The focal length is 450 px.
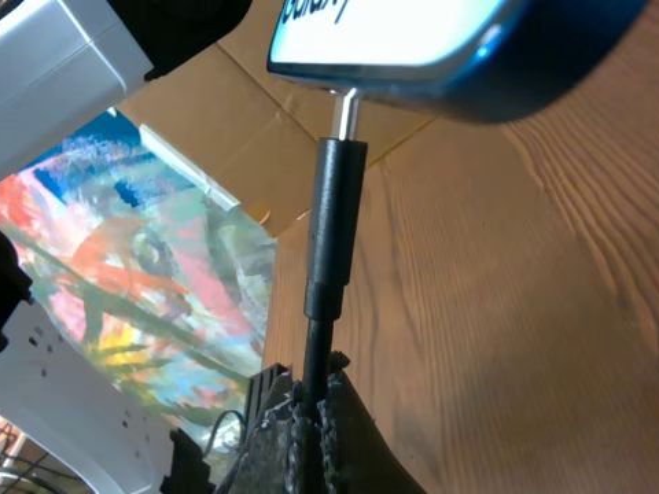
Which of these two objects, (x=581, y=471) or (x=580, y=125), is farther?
(x=580, y=125)

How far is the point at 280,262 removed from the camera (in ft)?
2.744

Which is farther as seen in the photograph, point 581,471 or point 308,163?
point 308,163

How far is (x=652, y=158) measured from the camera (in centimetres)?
43.5

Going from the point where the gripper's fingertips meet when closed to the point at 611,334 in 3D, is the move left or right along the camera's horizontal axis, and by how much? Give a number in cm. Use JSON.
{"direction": "right", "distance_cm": 22.7}

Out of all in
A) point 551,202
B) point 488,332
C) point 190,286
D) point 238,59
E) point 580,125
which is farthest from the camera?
point 190,286

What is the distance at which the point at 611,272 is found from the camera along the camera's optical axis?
39.3cm

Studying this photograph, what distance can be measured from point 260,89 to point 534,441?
631 millimetres

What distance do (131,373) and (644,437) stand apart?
1.276 m

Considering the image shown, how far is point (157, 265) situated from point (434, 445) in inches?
30.93

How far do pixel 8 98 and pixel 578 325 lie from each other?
42.3 centimetres

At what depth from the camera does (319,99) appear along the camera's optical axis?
0.754m

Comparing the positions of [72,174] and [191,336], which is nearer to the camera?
[72,174]

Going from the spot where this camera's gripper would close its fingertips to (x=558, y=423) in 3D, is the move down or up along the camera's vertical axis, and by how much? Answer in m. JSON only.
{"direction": "down", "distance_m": 0.100}

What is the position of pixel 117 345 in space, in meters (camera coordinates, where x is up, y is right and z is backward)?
(-0.272, -0.587, -1.193)

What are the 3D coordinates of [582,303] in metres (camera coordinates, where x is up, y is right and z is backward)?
(-0.049, 0.215, -0.394)

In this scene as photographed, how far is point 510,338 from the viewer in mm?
420

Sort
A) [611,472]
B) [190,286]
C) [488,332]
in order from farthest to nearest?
[190,286], [488,332], [611,472]

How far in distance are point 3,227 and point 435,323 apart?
0.950m

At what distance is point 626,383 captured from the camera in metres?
0.335

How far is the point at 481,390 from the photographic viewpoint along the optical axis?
1.338ft

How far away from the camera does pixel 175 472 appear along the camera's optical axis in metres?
0.394

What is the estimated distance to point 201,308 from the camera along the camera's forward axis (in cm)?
109.1

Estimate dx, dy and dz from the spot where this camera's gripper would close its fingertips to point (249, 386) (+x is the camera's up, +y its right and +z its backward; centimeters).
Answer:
(-16.1, -10.7, -52.6)

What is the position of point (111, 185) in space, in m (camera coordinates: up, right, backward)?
(0.123, -0.439, -0.869)

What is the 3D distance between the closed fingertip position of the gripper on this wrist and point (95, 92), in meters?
0.174

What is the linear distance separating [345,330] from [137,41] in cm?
46.0
